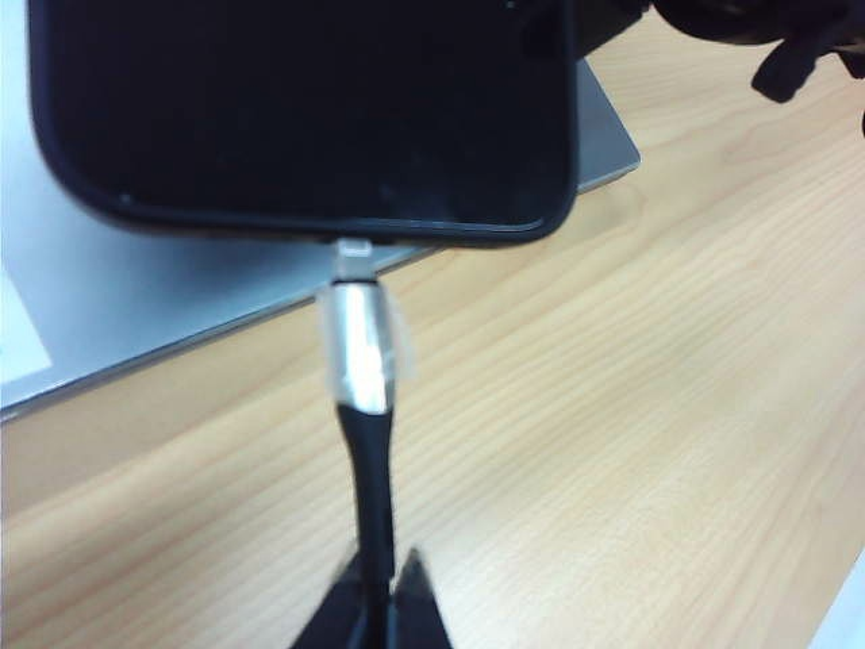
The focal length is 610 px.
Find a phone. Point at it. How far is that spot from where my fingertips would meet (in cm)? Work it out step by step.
Where the fingertips would meet: pixel (384, 572), depth ≈ 9.5 cm
Phone: pixel (304, 116), depth ≈ 8.5 cm
Forward = object depth − fingertip depth = 8.5 − 9.5 = -1.0 cm
Right of the fingertips ≈ -1.0 cm
Down from the fingertips ≈ -6.7 cm
Distance = √(forward² + right² + down²) = √((-1.0)² + (-1.0)² + (-6.7)²) = 6.8 cm
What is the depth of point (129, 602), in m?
0.135
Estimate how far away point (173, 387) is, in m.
0.155
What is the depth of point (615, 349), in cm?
24.1
